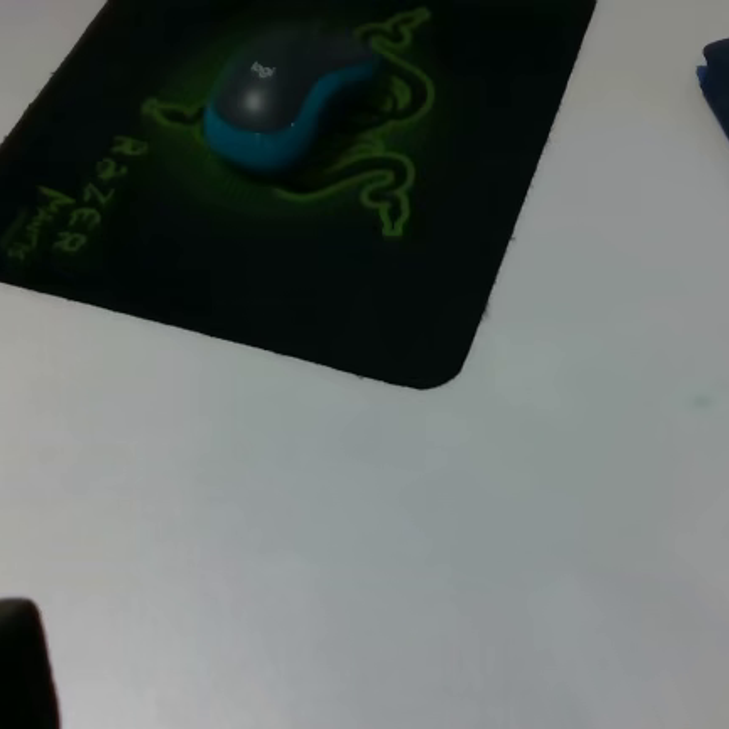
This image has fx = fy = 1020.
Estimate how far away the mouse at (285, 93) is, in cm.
46.9
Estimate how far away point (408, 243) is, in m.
0.447
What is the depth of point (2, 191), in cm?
47.4
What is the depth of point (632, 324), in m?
0.421
